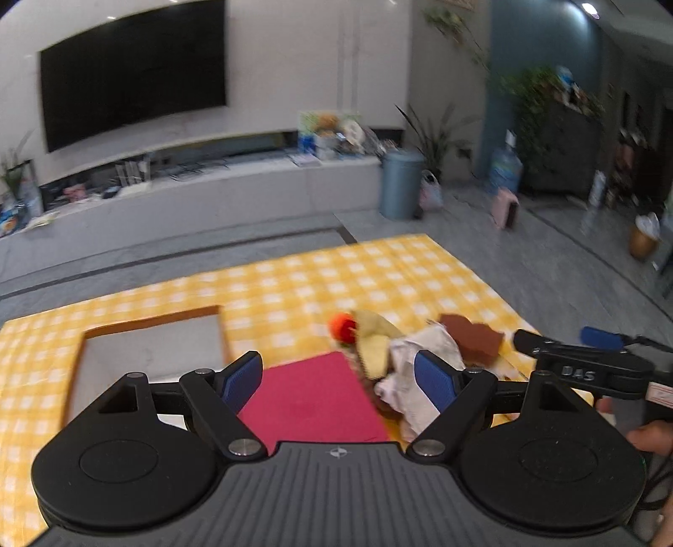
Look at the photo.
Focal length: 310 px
The depth of point [401, 250] is 67 cm.
Point [185, 297] sits 53 cm from the camera.
The estimated distance from point [185, 297] to point [492, 86] is 246 cm.
In this image, the depth of point [398, 125] is roughly 183 cm.
